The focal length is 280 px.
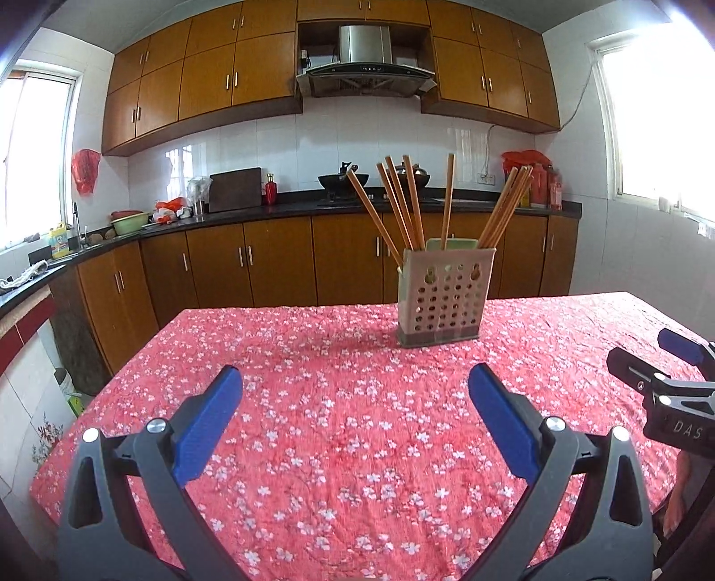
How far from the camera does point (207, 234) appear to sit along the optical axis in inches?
53.93

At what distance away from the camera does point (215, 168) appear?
1.749 meters

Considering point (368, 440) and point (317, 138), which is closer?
point (368, 440)

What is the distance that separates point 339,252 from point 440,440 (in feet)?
4.326

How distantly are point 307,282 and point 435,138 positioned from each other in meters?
1.450

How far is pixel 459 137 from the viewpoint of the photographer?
1813mm

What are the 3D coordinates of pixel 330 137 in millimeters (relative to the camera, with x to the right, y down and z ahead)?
(-185, -1116, 1758)

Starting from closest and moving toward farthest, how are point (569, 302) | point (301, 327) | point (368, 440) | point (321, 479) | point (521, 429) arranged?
point (521, 429) → point (321, 479) → point (368, 440) → point (301, 327) → point (569, 302)

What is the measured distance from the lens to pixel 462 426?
0.782ft

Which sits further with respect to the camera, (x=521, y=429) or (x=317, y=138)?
(x=317, y=138)

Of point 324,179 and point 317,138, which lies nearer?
point 324,179

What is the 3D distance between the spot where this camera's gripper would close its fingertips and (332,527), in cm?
14.1

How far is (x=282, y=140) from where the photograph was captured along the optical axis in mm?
1734

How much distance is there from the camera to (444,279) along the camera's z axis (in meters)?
0.352

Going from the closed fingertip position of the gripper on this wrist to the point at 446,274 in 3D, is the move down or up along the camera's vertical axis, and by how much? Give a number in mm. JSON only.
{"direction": "up", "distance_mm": 58}

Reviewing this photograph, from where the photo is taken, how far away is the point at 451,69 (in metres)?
1.307

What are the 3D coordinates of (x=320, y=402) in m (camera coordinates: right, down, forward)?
(-0.040, 0.122, 0.284)

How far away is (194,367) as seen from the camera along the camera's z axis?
0.332 metres

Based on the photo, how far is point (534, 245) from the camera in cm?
155.9

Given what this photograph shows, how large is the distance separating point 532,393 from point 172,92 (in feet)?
7.457

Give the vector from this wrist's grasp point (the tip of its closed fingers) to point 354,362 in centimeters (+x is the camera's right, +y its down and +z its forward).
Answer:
(-0.3, 5.9, 22.7)

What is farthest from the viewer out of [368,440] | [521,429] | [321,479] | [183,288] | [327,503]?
[183,288]

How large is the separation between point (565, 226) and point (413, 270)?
1923mm

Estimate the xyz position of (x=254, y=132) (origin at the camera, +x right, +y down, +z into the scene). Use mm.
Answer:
(-761, -1186, 1689)

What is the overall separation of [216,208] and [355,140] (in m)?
1.134

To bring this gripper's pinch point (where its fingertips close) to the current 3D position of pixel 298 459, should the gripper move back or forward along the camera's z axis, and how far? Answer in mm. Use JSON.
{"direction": "forward", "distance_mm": 80}

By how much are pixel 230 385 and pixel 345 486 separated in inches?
6.04
